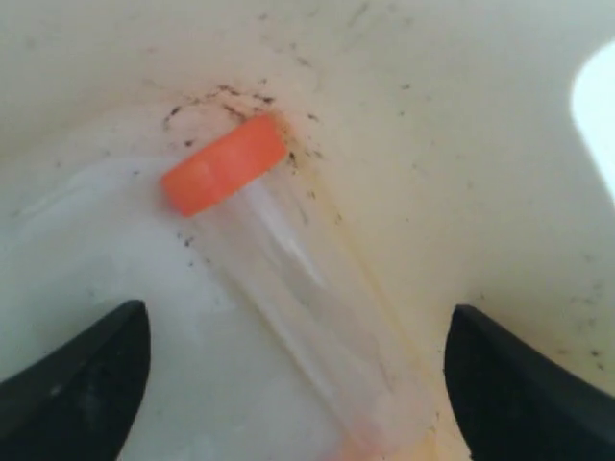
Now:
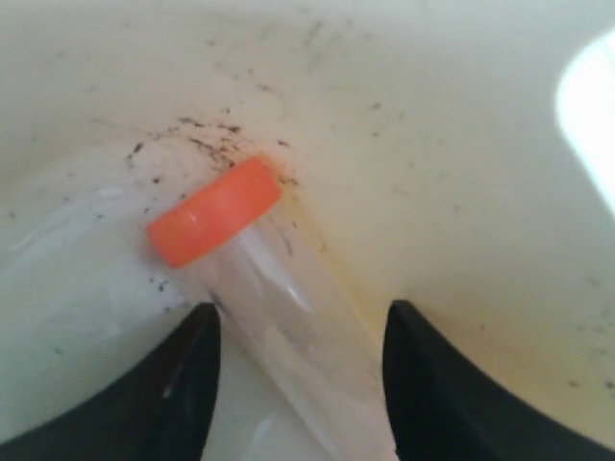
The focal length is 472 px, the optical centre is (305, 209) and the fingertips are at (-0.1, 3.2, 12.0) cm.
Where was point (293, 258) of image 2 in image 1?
[308, 227]
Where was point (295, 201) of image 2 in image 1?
[316, 173]
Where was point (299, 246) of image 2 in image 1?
[315, 216]
